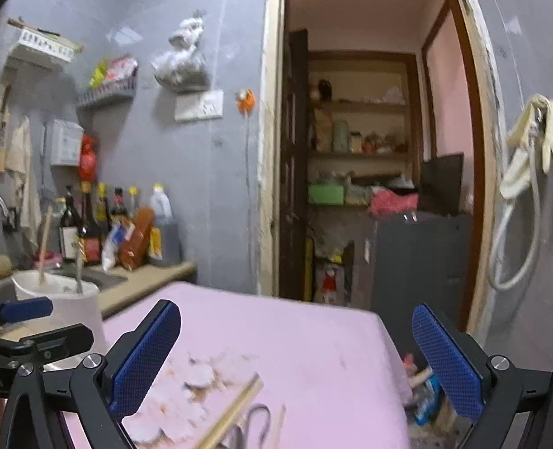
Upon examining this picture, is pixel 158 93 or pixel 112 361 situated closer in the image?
pixel 112 361

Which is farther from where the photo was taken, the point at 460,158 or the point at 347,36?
the point at 347,36

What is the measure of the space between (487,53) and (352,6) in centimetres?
146.2

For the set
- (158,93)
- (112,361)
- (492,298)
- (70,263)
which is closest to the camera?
(112,361)

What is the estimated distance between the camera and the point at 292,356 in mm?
371

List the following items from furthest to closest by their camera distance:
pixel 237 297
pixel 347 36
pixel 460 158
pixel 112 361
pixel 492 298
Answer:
pixel 347 36
pixel 460 158
pixel 492 298
pixel 237 297
pixel 112 361

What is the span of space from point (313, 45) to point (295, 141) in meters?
0.941

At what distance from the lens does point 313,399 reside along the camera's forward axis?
10.84 inches

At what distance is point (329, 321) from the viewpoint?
0.480 m

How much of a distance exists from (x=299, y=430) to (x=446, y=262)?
109.5cm

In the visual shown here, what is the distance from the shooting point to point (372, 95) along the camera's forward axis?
1.902 meters

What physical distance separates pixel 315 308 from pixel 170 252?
493mm

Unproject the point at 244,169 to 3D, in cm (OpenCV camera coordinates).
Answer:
(-9.5, -16.2, 81.3)

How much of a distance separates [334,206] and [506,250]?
1435mm

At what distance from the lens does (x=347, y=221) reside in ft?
6.658

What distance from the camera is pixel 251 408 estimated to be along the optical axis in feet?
0.857

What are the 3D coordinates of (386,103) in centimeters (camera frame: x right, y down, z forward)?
(80.5, -90.0, 180.2)

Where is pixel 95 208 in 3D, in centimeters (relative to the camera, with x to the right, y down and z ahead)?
(-63.3, -5.4, 82.2)

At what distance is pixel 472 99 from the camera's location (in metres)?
0.709

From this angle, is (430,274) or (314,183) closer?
(430,274)

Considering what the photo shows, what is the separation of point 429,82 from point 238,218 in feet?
5.565

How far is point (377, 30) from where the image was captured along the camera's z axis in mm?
1702

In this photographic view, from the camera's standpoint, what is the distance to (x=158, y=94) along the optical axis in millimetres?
848
